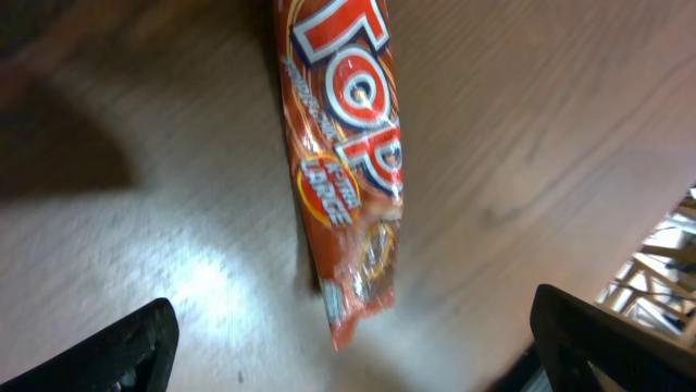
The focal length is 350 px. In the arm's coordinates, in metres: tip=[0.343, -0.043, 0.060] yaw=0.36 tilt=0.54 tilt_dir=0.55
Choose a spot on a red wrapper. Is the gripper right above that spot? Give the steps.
Red wrapper: at (334, 50)
Spot straight below the gripper: (263, 229)
Gap right in the picture ≈ 0.021 m
Gap up in the picture ≈ 0.071 m
Picture right, in the arm's axes = (cos(yaw), sin(yaw)) = (cos(0.36), sin(0.36)) = (0.936, 0.352)
Picture up, in the arm's axes = (-sin(yaw), cos(yaw)) = (-0.352, 0.936)
Move = gap right * picture right + gap up * picture up = 0.021 * (0.936, 0.352) + 0.071 * (-0.352, 0.936) = (-0.005, 0.074) m
Goal = tip + move = (0.343, -0.043) + (-0.005, 0.074) = (0.338, 0.031) m
Distance to move = sqrt((-0.005)^2 + 0.074^2) = 0.074 m
Lined up (within 0.02 m)? 0.074 >= 0.02, so no
